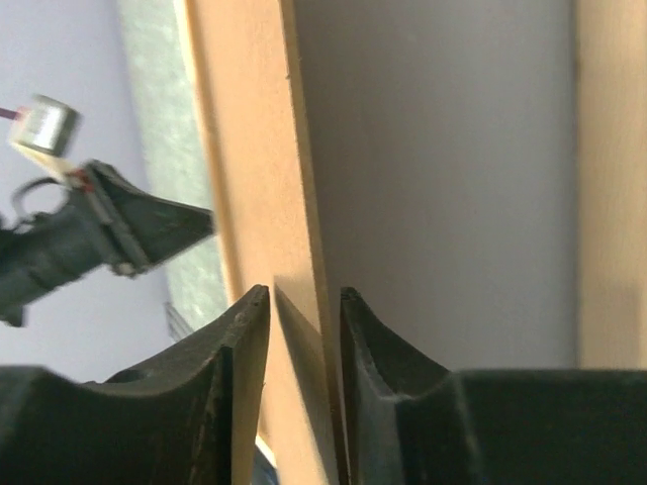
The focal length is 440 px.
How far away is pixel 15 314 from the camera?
361 millimetres

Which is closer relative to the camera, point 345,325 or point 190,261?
point 345,325

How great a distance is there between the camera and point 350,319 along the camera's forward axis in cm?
10.9

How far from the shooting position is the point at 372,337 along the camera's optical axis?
9.7 cm

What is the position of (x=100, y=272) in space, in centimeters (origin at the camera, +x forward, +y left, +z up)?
(75.1, 38.5, -5.2)

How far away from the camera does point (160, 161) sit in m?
0.63

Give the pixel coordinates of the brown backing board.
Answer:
(240, 152)

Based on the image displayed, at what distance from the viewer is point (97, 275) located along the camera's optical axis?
2.459 ft

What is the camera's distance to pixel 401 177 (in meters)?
0.18

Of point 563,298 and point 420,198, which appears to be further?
point 420,198

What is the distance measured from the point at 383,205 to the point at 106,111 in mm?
674

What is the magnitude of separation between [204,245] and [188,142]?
0.383 ft

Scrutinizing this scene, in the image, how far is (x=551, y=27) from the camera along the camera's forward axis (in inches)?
4.95

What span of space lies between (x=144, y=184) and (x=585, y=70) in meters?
0.74

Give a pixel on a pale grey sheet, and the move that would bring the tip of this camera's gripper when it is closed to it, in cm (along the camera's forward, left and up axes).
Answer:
(440, 172), offset (1.9, -5.2, 4.5)

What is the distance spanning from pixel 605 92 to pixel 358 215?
113 mm

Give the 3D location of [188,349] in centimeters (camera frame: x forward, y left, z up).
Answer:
(9.0, 2.8, -2.2)

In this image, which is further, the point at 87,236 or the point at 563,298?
the point at 87,236

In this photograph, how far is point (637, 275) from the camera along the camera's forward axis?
0.12 meters
